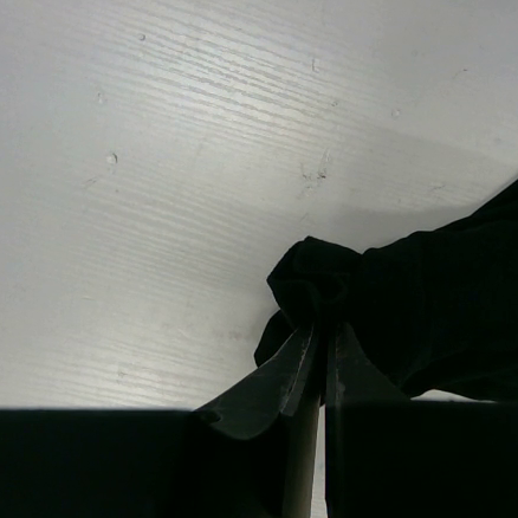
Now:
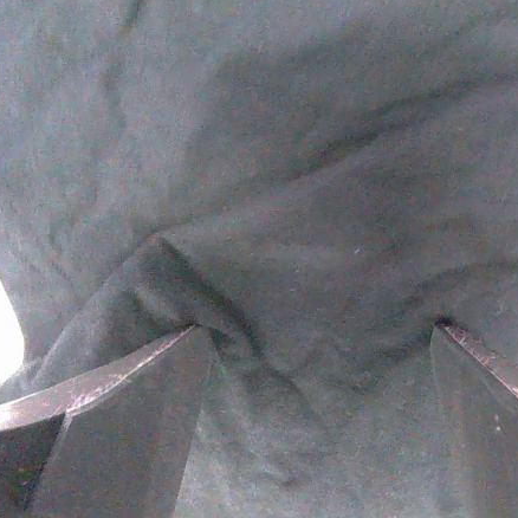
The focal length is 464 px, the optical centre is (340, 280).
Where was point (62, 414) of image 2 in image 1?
on the gripper
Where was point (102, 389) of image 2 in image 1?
on the gripper
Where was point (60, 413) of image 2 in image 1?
on the gripper
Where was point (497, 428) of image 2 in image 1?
on the gripper
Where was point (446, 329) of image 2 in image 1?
on the gripper
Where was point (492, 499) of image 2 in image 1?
on the gripper
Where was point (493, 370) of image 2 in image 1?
on the gripper
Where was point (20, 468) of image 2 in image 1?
on the gripper
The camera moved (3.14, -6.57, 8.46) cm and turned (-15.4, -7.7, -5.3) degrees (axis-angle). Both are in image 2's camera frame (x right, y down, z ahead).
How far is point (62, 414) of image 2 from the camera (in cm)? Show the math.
In image 1: it moves with the camera, so can't triangulate
Depth by eye ~ 7.4 cm
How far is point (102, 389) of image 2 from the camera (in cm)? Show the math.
In image 1: it moves with the camera, so can't triangulate
Depth by eye ~ 8.9 cm
